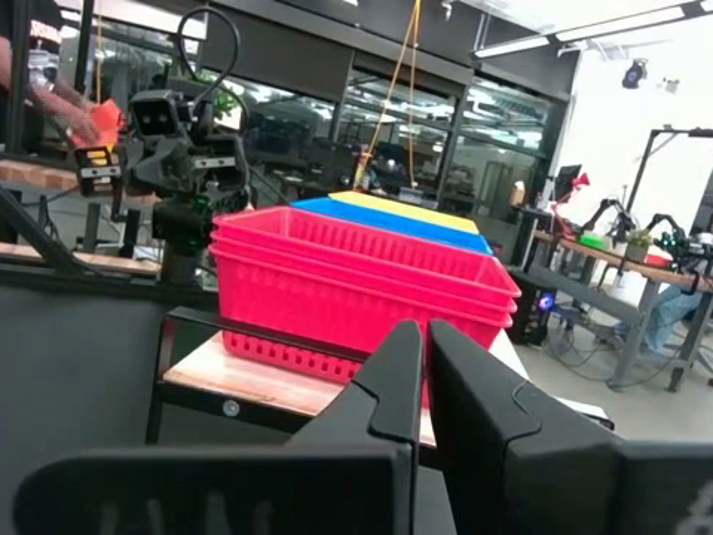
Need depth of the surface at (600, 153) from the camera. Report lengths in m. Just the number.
4.489

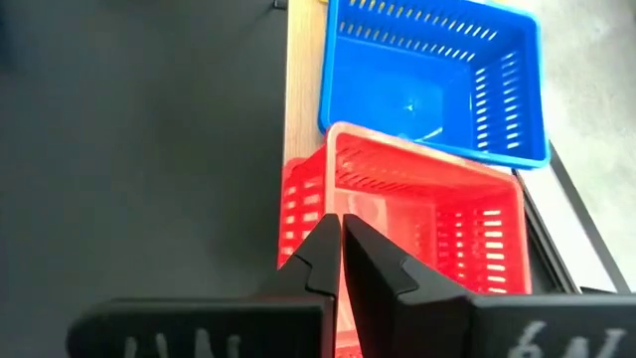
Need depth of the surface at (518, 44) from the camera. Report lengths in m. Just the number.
0.258

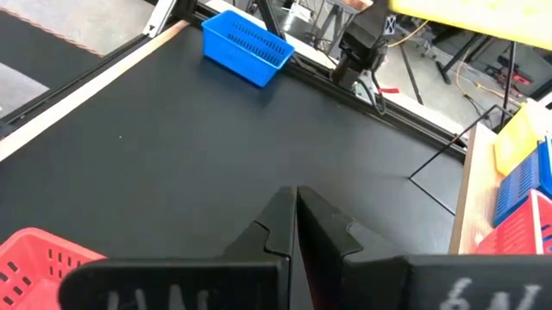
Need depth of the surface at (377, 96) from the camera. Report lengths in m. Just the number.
0.630

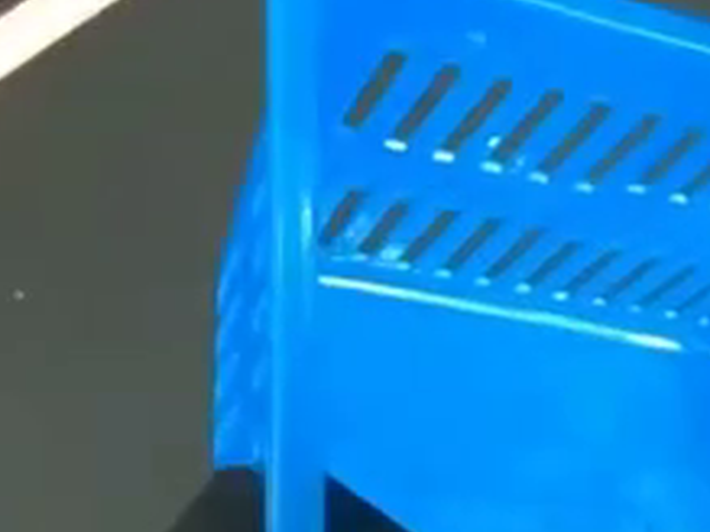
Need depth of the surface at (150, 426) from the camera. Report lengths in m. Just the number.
0.326

